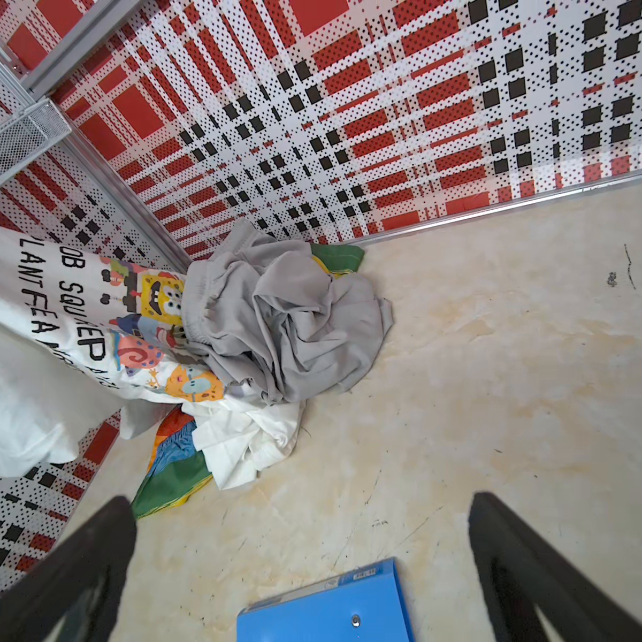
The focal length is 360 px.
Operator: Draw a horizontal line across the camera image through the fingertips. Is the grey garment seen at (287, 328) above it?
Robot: yes
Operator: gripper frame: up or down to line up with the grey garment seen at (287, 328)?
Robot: down
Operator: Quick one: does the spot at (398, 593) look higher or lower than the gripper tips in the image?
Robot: lower
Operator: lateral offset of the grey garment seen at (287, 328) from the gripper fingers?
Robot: left by 0.018 m
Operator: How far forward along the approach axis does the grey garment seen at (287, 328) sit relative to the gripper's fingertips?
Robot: 0.341 m
